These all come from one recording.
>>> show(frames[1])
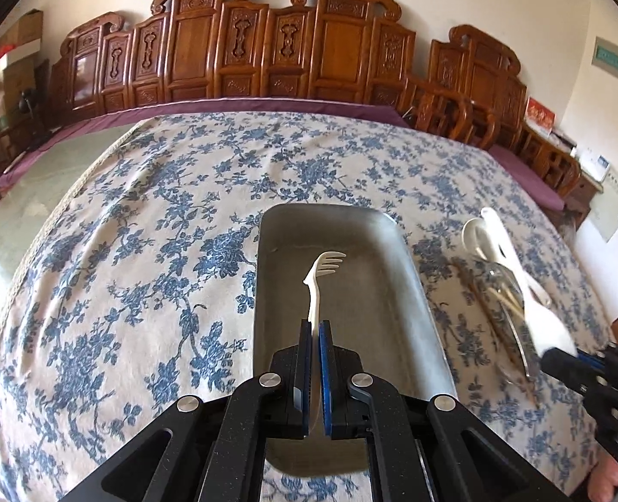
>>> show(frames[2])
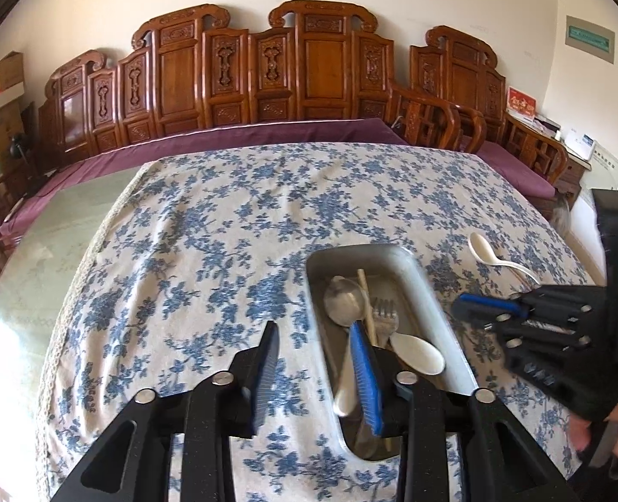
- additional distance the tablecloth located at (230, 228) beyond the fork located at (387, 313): 4.6 inches
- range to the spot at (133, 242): 14.3 inches
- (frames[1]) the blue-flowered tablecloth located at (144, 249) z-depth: 9.9 inches
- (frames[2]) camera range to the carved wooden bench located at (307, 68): 40.9 inches
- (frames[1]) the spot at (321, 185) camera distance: 14.1 inches
